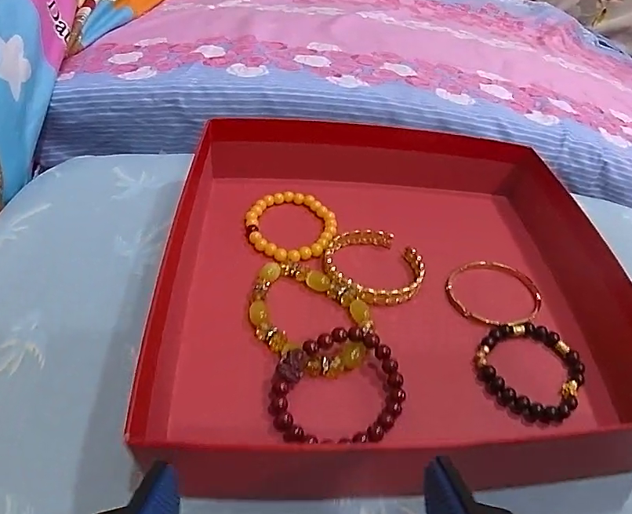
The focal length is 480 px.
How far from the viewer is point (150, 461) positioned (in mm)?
144

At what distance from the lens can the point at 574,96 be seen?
1.739ft

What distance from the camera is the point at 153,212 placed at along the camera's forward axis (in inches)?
12.21

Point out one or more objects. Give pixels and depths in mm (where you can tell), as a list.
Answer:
- dark red bead bracelet (338, 390)
- red box (212, 268): 269 mm
- yellow stone bracelet (306, 319)
- orange bead bracelet (288, 227)
- thin gold bangle (492, 293)
- gold open cuff (373, 276): 276 mm

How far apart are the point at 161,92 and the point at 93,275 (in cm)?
20.8

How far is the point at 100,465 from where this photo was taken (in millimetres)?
174

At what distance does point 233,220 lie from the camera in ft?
0.999

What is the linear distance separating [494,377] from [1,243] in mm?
313

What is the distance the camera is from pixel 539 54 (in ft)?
2.235

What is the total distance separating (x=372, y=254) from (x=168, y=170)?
171 mm

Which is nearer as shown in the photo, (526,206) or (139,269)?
(139,269)

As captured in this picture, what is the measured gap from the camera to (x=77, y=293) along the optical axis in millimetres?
248

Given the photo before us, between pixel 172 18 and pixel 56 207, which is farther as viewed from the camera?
pixel 172 18

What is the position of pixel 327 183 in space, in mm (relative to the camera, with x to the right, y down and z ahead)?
(8, -54, 348)

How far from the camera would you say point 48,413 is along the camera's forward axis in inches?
7.44

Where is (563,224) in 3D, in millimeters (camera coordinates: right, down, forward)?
(164, -27, 292)

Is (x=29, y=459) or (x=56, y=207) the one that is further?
(x=56, y=207)

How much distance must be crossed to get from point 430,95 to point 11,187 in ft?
1.224
